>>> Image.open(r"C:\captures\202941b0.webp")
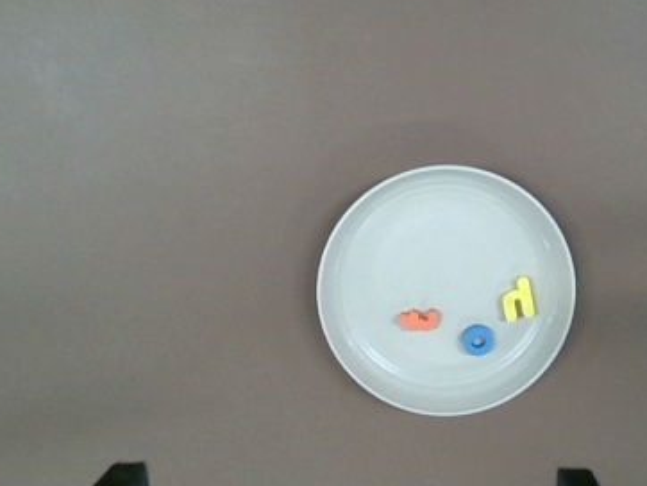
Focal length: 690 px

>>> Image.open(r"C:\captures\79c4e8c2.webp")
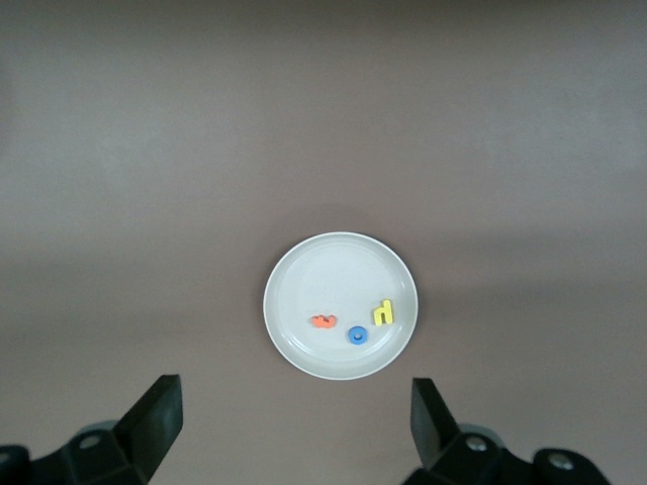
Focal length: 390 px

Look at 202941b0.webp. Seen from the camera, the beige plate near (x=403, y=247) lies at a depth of 21 inches.
